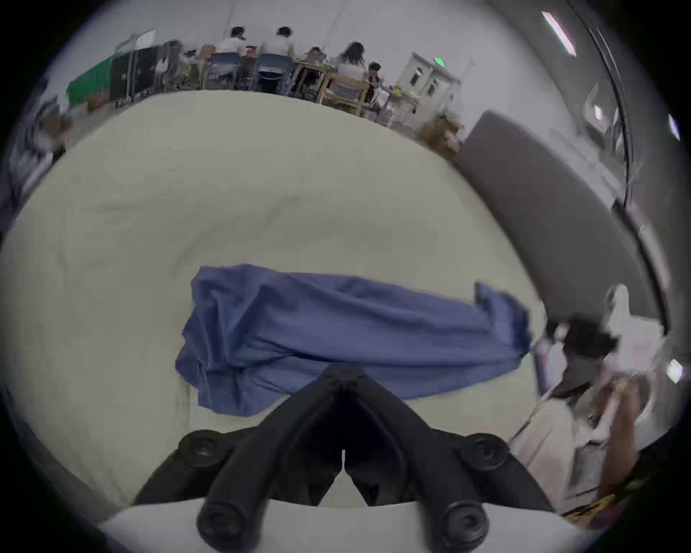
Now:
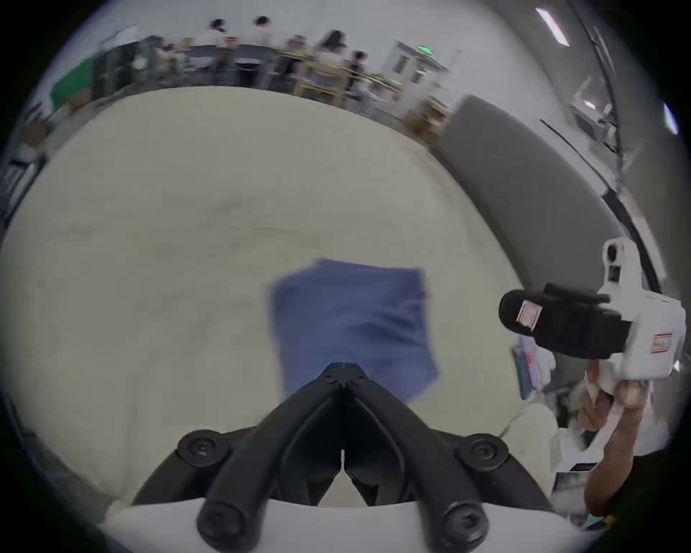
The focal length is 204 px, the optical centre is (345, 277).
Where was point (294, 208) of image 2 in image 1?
[359, 210]
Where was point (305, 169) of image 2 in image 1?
[358, 175]
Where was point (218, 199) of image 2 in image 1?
[287, 192]
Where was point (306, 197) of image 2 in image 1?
[365, 200]
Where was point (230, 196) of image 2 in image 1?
[298, 191]
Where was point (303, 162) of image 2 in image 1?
[354, 168]
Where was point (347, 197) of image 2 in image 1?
[398, 204]
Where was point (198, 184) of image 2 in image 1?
[263, 176]
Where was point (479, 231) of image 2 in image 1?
[501, 242]
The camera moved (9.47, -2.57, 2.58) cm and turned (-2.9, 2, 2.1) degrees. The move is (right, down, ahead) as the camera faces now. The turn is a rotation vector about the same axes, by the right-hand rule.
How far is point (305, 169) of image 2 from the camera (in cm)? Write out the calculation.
Same point in image 1: (358, 175)
Lens distortion: too large to triangulate
Depth by eye ≈ 40.9 cm
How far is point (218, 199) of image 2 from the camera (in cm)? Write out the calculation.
Same point in image 1: (287, 192)
Lens distortion: too large to triangulate
Depth by eye ≈ 27.8 cm
